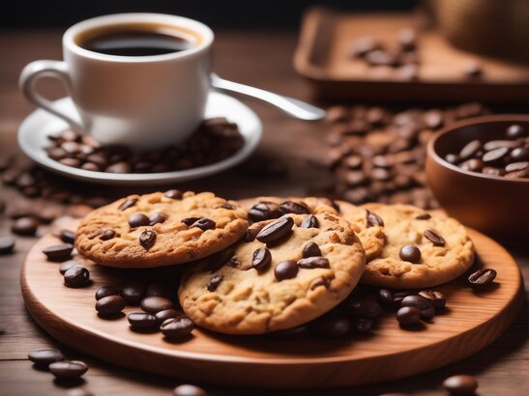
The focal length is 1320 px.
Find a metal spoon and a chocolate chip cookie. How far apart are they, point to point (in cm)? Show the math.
Metal spoon: pixel (271, 99), depth: about 75.7 cm
Chocolate chip cookie: pixel (276, 276), depth: about 58.0 cm
Difference in the image plane: about 9.2 cm
Depth difference = 75.7 - 58.0 = 17.7 cm
Straight-line distance = sqrt(difference in the image plane^2 + depth difference^2) = sqrt(9.2^2 + 17.7^2) = 19.9 cm
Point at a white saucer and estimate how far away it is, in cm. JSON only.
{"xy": [214, 109], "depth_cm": 80.8}
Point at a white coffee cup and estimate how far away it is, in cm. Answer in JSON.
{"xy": [130, 82], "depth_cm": 72.8}
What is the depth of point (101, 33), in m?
0.770
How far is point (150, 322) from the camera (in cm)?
58.1
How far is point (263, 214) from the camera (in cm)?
62.6
